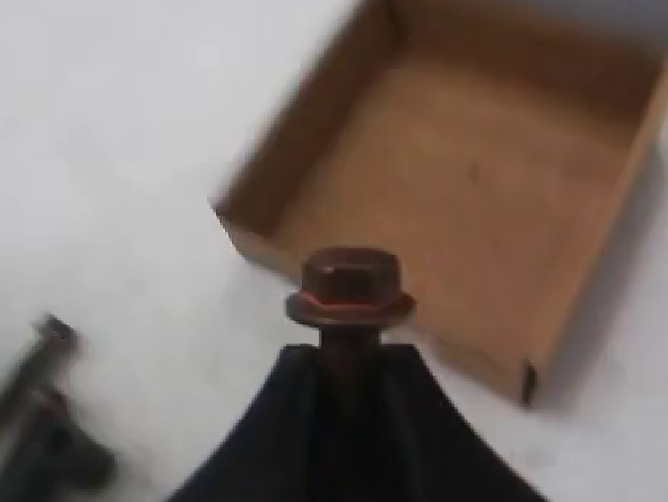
dist point (274, 16) to the open cardboard box at (317, 145)? Use mm.
88 mm
Distance of point (225, 38) from camera < 800 mm? Yes or no?
yes
Does the gap between the lens and the copper bolt at (349, 302) exceed 70 mm? Yes or no?
yes
From the camera, how far is point (149, 159)? Use mm.
351 mm
Depth-wise, which is further back, point (432, 148) or point (274, 16)?
point (274, 16)
How far from the camera would you say the open cardboard box at (317, 145) is? Use mm.
332 mm
